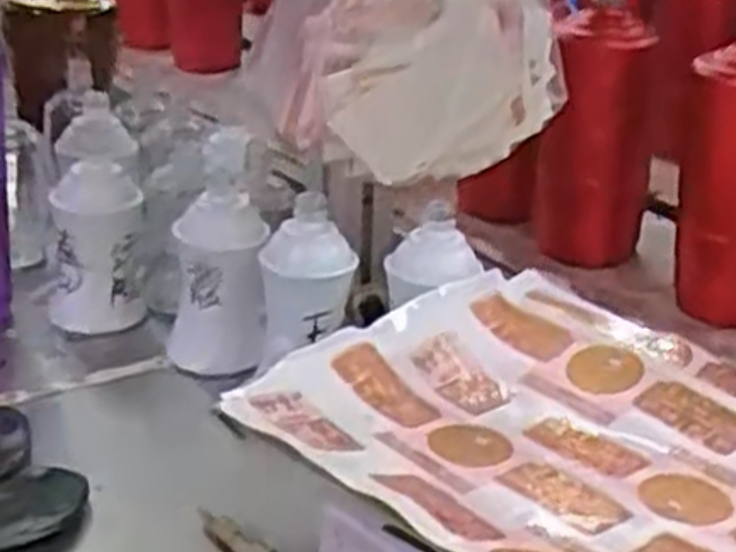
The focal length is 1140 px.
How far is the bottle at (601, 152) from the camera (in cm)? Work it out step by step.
Edges: (610, 8), (585, 268)
True span ≈ 19.2 cm
Apparent span = √((610 - 585)² + (268 - 8)²) = 261 px
Distance = focal length × true span / apparent span = 1140 × 19.2 / 261 = 83.9 cm
